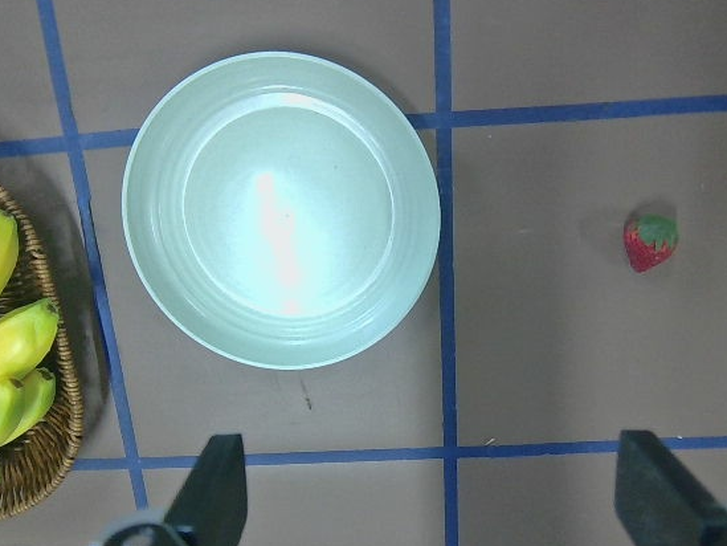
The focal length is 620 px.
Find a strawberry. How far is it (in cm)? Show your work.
Pixel: (649, 232)
Opposite edges: (650, 215), (650, 267)
Apparent size = 267 − 215 = 52 px
Actual size ≈ 3.3 cm
Depth = focal length × actual size ÷ apparent size = 620 × 3.3 ÷ 52 = 39.3 cm
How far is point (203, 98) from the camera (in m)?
0.367
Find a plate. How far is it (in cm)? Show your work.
Pixel: (282, 199)
Opposite edges: (122, 210), (438, 210)
Apparent size = 438 − 122 = 316 px
Actual size ≈ 19.4 cm
Depth = focal length × actual size ÷ apparent size = 620 × 19.4 ÷ 316 = 38.1 cm
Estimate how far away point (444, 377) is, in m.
0.437
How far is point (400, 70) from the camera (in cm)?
37.7
